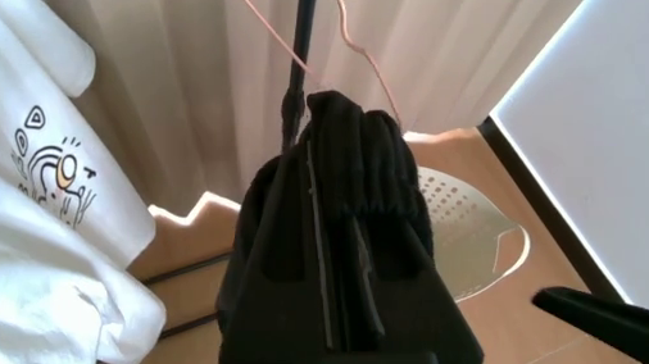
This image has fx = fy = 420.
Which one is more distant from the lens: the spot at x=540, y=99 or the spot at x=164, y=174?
That would be the spot at x=540, y=99.

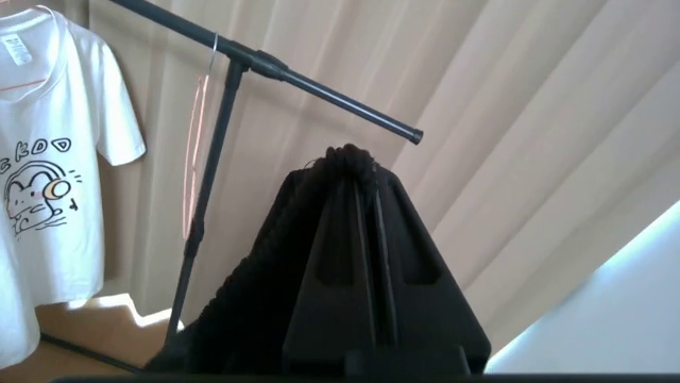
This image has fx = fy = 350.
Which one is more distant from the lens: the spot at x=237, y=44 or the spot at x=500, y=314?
That would be the spot at x=500, y=314.

